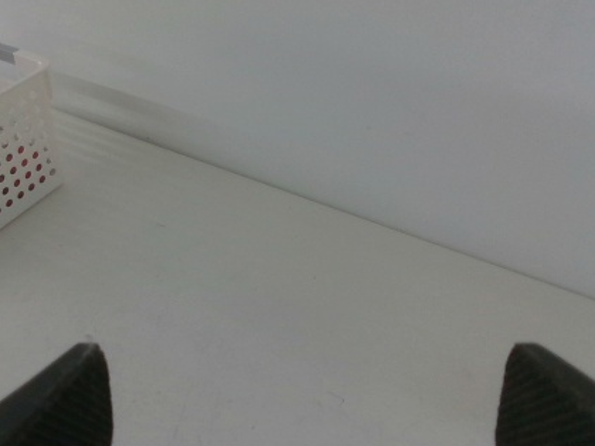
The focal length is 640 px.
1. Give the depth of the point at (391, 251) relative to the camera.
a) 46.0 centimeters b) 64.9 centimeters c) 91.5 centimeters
b
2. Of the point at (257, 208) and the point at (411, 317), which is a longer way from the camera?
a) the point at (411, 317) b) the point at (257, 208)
b
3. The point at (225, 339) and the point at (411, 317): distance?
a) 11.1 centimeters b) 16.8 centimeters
b
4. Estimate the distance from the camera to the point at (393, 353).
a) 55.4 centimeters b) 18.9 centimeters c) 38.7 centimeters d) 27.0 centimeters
a
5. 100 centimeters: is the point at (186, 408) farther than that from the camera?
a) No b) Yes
a
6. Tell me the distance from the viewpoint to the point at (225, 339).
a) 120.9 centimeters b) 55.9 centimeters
b
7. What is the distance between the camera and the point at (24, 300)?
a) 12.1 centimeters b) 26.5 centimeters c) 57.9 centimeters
c
